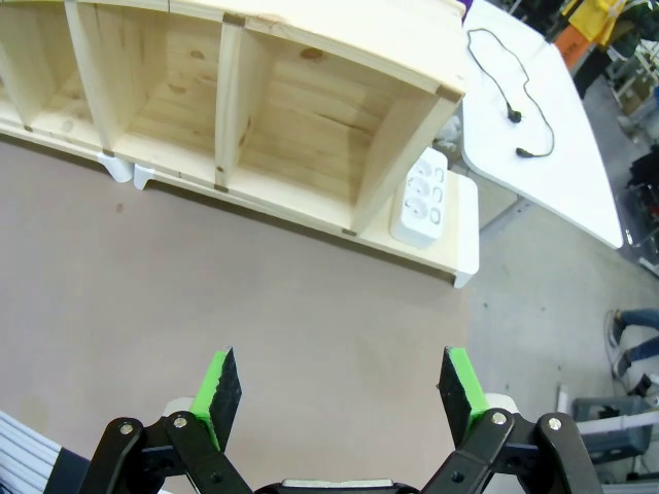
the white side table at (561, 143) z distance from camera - 958 millimetres
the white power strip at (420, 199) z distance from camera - 546 millimetres
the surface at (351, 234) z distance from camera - 525 millimetres
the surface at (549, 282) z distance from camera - 1918 millimetres
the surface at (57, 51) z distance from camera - 420 millimetres
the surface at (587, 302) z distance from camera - 1971 millimetres
